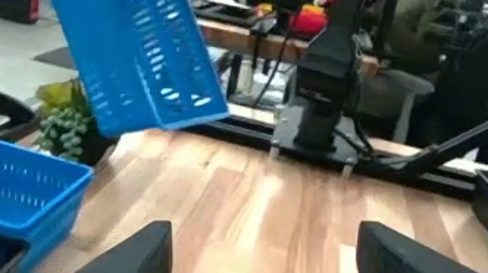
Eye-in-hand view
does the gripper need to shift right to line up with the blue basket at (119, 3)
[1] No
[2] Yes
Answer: [1] No
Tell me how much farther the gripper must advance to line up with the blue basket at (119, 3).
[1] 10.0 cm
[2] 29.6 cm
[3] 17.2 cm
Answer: [2] 29.6 cm
